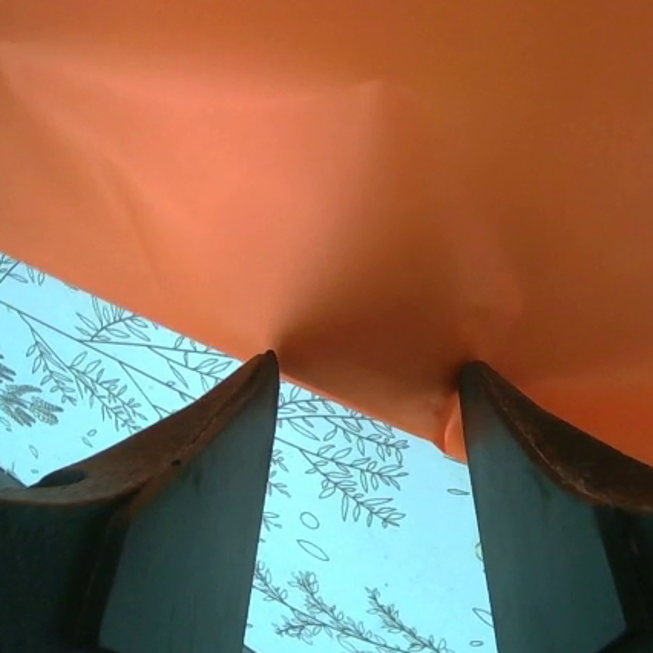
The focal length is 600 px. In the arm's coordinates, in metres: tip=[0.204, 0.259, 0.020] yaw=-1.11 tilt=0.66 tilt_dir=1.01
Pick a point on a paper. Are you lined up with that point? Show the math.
Paper: pixel (561, 158)
Where the gripper would land if it went straight down: (374, 366)
Error right in the picture ≈ 0.041 m
Error up in the picture ≈ 0.053 m
Picture right, in the arm's axes = (cos(yaw), sin(yaw)) = (cos(-1.11), sin(-1.11)) = (0.445, -0.896)
Picture up, in the arm's axes = (-sin(yaw), cos(yaw)) = (0.896, 0.445)
Move = error right × picture right + error up × picture up = 0.041 × (0.445, -0.896) + 0.053 × (0.896, 0.445) = (0.066, -0.013) m
Target = tip + move = (0.204, 0.259) + (0.066, -0.013) = (0.270, 0.246) m
Distance to move = √(0.066² + (-0.013)²) = 0.067 m
Lined up (within 0.02 m)? 0.067 ≥ 0.02, so no
